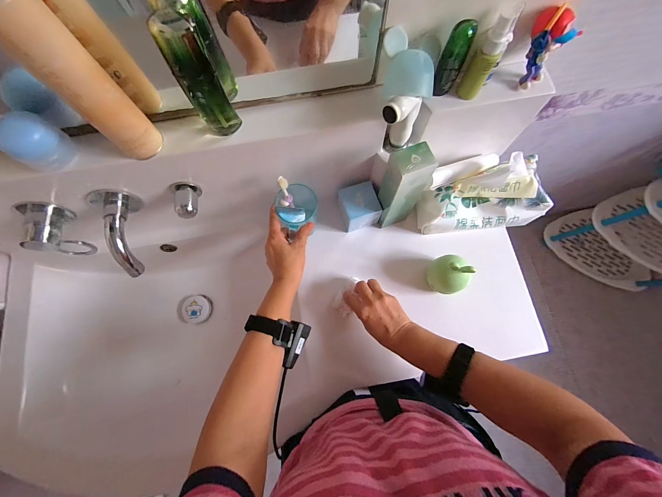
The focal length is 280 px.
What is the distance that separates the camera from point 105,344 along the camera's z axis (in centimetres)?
56.2

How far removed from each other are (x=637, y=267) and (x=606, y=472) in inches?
62.43

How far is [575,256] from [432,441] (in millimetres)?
1566

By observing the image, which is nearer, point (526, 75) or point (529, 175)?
point (526, 75)

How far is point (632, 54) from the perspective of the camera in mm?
479

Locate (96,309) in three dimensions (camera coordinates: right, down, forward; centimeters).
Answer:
(-46.6, 12.2, 55.6)

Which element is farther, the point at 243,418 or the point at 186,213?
the point at 186,213

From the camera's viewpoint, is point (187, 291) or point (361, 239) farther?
point (187, 291)

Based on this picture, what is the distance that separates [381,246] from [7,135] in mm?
534

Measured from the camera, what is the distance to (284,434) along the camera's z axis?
0.453 metres

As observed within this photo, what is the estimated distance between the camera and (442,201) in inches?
18.87

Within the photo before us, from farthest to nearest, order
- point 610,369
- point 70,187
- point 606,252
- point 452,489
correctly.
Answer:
point 606,252 > point 610,369 > point 70,187 > point 452,489

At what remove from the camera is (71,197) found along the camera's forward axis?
455 millimetres

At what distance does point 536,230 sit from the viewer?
1356mm

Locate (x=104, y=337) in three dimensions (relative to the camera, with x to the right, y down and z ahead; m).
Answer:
(-0.454, 0.179, 0.562)

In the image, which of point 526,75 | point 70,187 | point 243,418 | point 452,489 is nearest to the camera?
point 452,489

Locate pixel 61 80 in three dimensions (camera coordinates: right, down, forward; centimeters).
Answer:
(-24.4, -15.2, 25.4)

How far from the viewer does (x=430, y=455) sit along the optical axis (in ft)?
0.854

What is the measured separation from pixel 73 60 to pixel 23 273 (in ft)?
1.718

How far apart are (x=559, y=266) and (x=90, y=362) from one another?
5.861 feet

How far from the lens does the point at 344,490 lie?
0.769 feet

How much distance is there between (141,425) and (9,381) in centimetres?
23.0

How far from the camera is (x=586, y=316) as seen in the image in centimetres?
120.3
